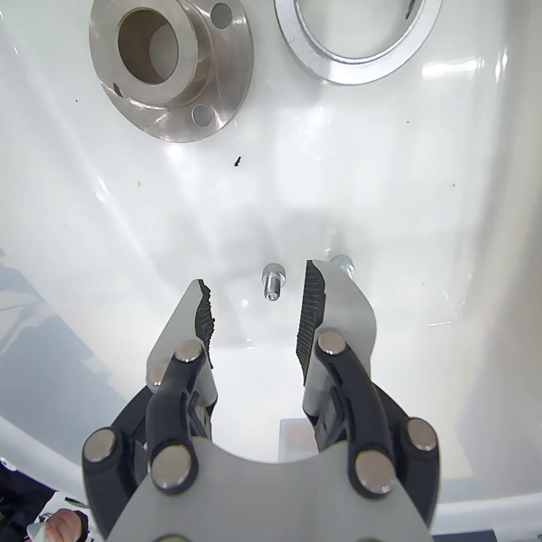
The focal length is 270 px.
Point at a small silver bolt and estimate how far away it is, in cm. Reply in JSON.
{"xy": [272, 281], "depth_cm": 14.0}
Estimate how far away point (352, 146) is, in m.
0.106
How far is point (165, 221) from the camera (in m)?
0.135
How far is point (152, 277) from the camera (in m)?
0.157
